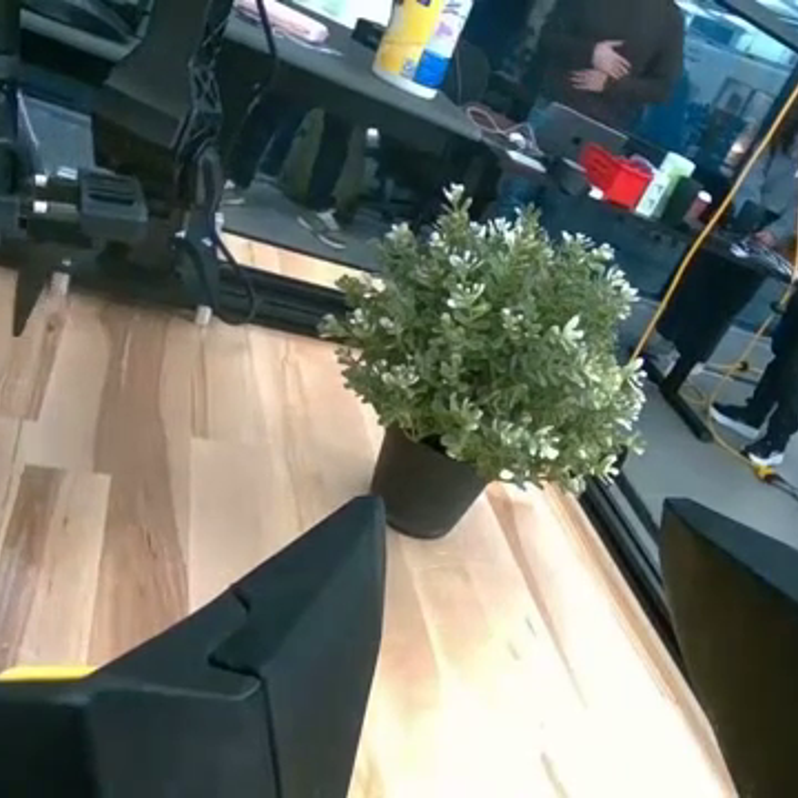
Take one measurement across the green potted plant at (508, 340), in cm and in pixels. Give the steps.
Real size ≈ 17.1 cm
Opposite edges: (354, 391), (632, 300)
Apparent size = √((632 - 354)² + (391 - 300)²) = 293 px
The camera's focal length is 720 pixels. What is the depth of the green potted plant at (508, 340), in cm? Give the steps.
Distance = focal length × real size / apparent size = 720 × 17.1 / 293 = 42.0 cm
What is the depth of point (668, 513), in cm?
10.1
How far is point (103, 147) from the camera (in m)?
0.520
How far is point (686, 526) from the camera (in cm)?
9.5
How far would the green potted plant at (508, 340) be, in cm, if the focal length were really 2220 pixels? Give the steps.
Distance = focal length × real size / apparent size = 2220 × 17.1 / 293 = 129.6 cm
